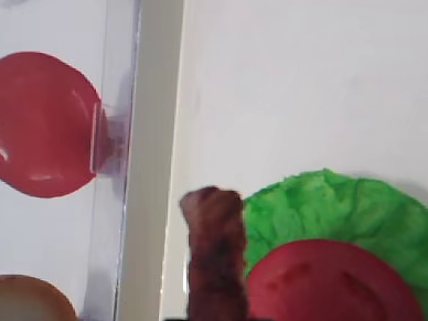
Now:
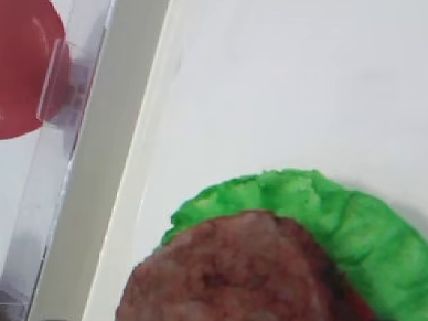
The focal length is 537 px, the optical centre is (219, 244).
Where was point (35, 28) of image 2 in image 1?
[75, 98]
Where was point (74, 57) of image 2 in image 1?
[109, 115]
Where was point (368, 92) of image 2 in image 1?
[359, 94]
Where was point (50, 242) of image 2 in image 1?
[119, 274]
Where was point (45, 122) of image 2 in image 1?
[97, 174]
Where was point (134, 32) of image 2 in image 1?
[156, 85]
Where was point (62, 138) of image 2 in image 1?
[111, 184]
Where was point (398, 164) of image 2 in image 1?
[395, 149]
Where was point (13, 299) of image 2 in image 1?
out of view
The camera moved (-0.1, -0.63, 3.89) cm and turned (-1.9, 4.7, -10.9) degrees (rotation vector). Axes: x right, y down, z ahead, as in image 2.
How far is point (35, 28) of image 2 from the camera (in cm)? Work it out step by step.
Match in image 1: (75, 98)
Lens distortion: small
Without the rotation = (75, 98) rotated by (1.9, -4.7, 10.9) degrees = (58, 45)
Shift in x = 58 − 35 = 23 px
Pixels from centre = 58 − 219 = -161 px
Depth = (focal length × move right − pixels from centre × move ahead) / shift = (537 × (-0.1) − (-161) × 3.89) / 23 = (-53.7 − (-626.29)) / 23 = 572.59 / 23 = 24.9 cm
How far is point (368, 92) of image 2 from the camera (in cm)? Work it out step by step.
Match in image 1: (359, 94)
Lens distortion: small
Without the rotation = (359, 94) rotated by (1.9, -4.7, 10.9) degrees = (341, 103)
Shift in x = 341 − 368 = -27 px
Pixels from centre = 341 − 219 = 122 px
Depth = (focal length × move right − pixels from centre × move ahead) / shift = (537 × (-0.1) − 122 × 3.89) / (-27) = (-53.7 − 474.58) / (-27) = -528.28 / (-27) = 19.6 cm
